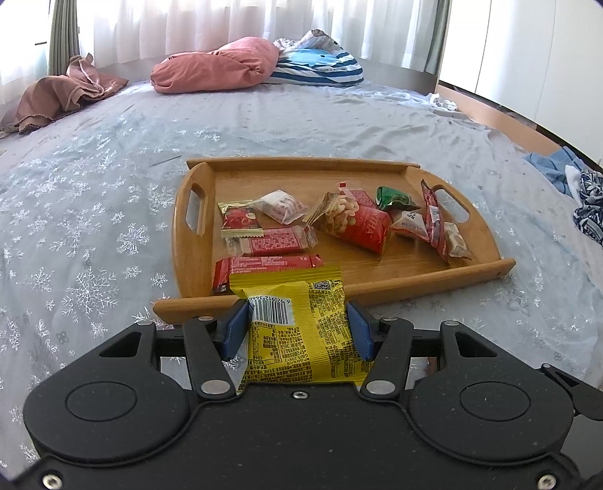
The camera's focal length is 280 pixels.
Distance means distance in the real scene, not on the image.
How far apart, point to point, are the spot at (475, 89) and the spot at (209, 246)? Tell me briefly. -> Best guess: 57.7 inches.
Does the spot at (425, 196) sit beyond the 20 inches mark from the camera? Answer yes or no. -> No.
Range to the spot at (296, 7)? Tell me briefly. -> 46.1 inches.
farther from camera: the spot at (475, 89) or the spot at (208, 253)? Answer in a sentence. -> That would be the spot at (475, 89).
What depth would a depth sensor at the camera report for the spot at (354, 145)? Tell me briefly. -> Looks like 20.3 inches.
